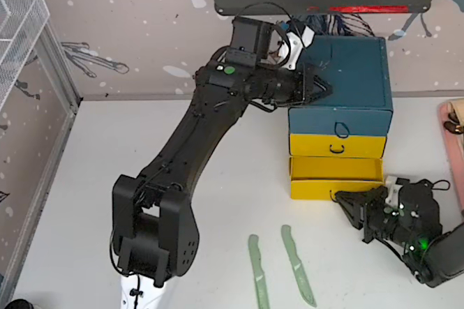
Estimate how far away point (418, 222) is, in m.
0.819
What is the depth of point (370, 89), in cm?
93.4
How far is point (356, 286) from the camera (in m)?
0.924
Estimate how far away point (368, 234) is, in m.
0.947
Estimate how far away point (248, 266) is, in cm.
95.0
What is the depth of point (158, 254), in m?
0.620
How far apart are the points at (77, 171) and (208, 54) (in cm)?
39.6
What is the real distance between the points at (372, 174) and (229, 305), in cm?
39.8
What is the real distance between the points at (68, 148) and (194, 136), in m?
0.625
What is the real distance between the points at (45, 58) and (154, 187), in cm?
71.3
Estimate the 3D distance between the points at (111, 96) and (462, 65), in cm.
87.2
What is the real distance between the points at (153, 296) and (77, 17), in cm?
73.5
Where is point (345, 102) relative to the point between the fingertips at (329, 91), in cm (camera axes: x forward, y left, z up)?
-2.0, -2.7, -2.2
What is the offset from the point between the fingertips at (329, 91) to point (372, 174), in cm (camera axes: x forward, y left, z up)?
14.3, -10.3, -16.1
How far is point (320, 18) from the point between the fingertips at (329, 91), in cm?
28.2
